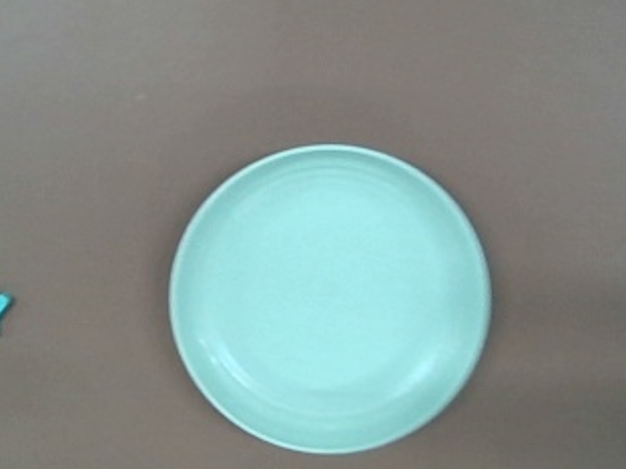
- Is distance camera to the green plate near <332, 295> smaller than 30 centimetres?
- No.
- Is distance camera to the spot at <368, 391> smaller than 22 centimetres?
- No.
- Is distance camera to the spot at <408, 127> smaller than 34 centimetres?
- No.
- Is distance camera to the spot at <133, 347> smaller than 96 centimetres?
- Yes.
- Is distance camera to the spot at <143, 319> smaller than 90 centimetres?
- Yes.
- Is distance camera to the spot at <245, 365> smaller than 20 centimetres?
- No.
